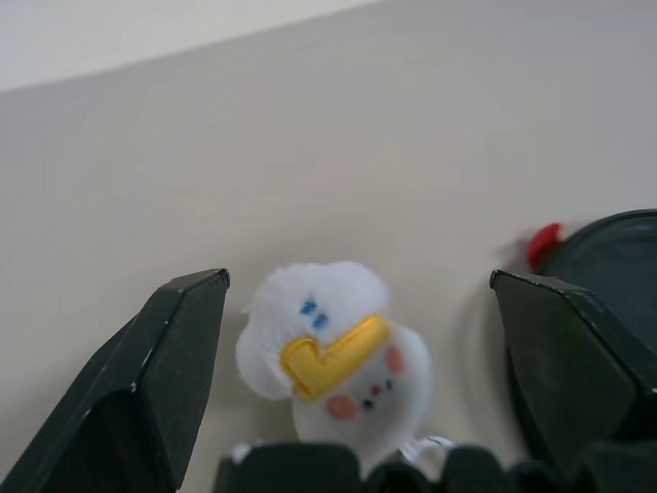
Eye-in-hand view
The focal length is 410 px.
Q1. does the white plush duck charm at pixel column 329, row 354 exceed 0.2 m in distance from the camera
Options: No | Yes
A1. No

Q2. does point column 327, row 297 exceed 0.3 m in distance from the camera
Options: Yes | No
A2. No

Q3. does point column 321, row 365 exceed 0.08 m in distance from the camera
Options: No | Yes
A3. Yes

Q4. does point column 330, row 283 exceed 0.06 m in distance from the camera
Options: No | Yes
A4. Yes

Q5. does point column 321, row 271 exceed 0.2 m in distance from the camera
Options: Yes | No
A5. No

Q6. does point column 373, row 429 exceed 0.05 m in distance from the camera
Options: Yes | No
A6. Yes

